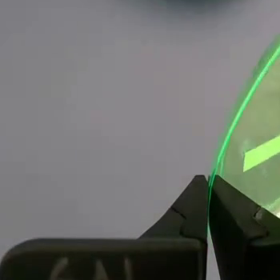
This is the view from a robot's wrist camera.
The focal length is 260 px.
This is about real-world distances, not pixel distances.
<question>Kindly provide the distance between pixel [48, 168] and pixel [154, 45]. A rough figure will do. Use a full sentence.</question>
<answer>The distance separating pixel [48, 168] and pixel [154, 45] is roughly 7 in.</answer>
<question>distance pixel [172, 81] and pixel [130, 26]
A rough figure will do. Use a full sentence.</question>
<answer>Measured point to point, pixel [172, 81] and pixel [130, 26] are 3 in apart.</answer>
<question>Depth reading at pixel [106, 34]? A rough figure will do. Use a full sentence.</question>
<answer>Pixel [106, 34] sits 11 in from the camera.</answer>
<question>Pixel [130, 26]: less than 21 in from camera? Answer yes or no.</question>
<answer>Yes</answer>
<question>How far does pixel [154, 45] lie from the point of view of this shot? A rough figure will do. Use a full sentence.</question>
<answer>Seen from the camera, pixel [154, 45] lies at a depth of 11 in.</answer>
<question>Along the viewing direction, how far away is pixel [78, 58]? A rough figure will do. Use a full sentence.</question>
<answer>As far as I can tell, pixel [78, 58] is 11 in from the camera.</answer>
